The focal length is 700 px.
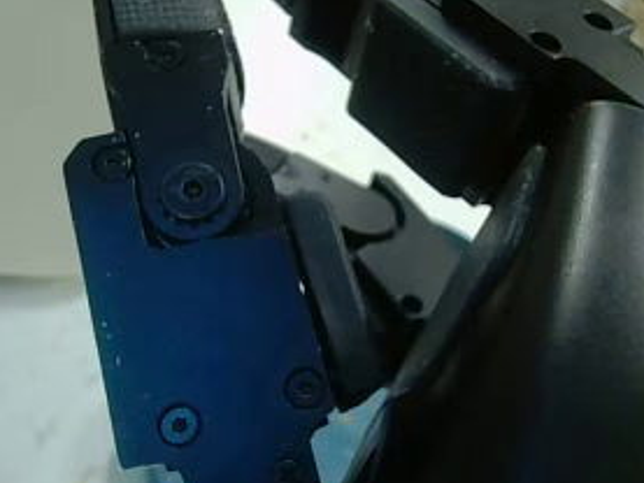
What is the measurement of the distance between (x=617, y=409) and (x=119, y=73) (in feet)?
0.207

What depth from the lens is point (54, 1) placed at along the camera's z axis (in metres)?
0.180

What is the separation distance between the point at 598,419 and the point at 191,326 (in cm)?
4.3

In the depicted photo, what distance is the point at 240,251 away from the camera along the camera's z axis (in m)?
0.078

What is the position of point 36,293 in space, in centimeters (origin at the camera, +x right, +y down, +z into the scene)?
(-9.6, 1.8, 24.1)

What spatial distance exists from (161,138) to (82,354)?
0.553 feet

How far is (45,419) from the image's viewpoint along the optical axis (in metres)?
0.208

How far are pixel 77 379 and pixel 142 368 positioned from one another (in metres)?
0.159

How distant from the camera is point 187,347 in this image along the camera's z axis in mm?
77

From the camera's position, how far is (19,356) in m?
0.220

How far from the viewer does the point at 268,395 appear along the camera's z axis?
75mm

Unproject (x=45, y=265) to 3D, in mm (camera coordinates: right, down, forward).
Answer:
(-89, 8, 233)

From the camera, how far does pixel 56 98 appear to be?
197 millimetres

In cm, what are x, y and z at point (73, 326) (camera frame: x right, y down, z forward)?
(-8.3, 2.8, 23.8)

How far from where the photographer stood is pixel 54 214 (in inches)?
8.71

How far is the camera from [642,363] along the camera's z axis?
5.7 centimetres
